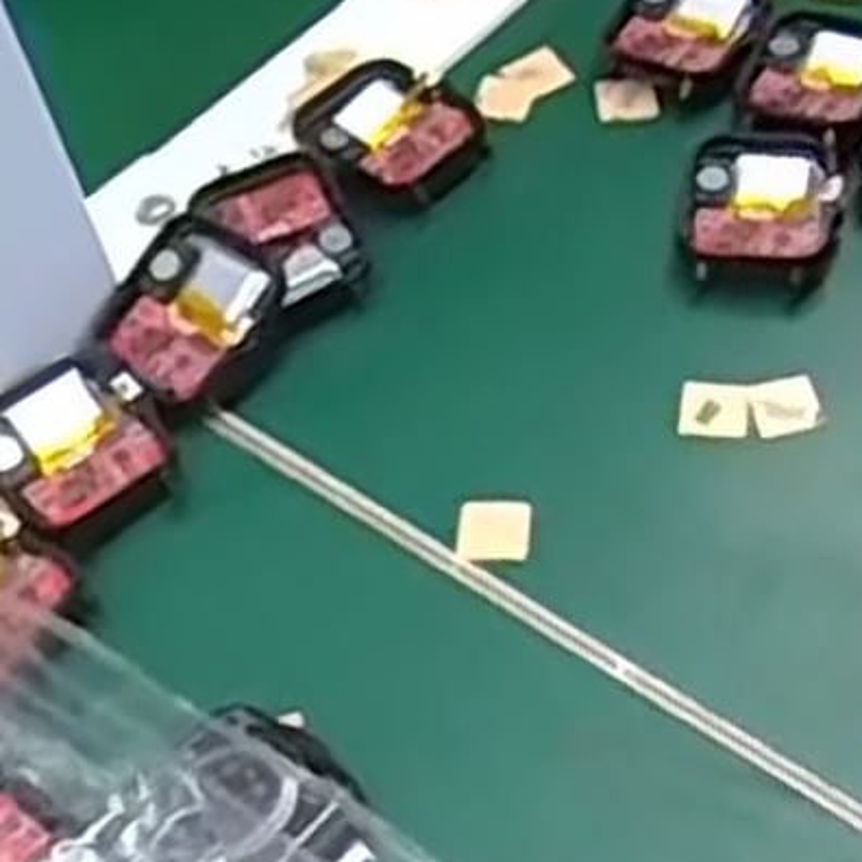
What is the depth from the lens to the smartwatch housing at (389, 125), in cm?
44.0
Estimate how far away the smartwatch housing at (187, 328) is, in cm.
40.3
